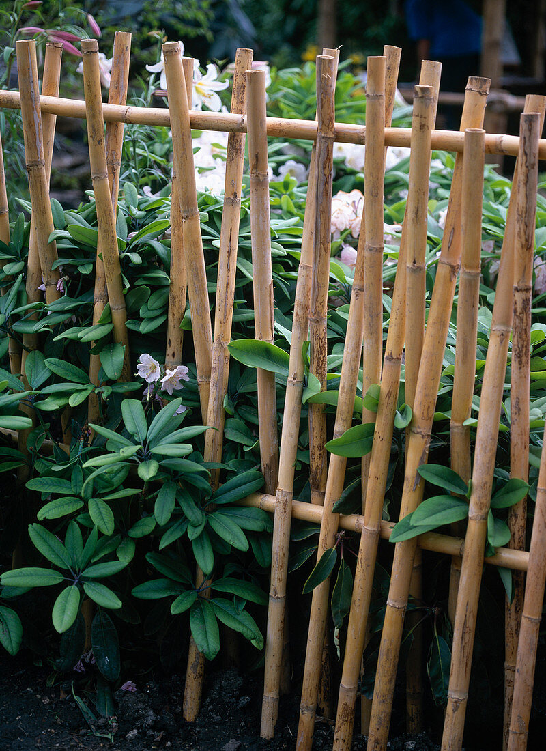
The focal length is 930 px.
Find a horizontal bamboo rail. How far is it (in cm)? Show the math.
Location: (385, 531)
Opposite edges: (239, 502), (527, 562)
Span in the image = sqrt((527 - 239)**2 + (562 - 502)**2) = 294 px
Real span ~ 44.9 cm
Distance from the camera = focal length * real span / span in the image = 930 * 44.9 / 294 = 142.0 cm
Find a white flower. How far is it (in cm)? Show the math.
Location: (207, 89)
Opposite edges: (207, 106), (209, 62)
Span in the image = sqrt((209 - 207)**2 + (106 - 62)**2) = 44 px
Real span ~ 8.8 cm
Distance from the camera = focal length * real span / span in the image = 930 * 8.8 / 44 = 186.0 cm
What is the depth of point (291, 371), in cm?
145.0
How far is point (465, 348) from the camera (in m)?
1.343
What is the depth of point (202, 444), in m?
1.558
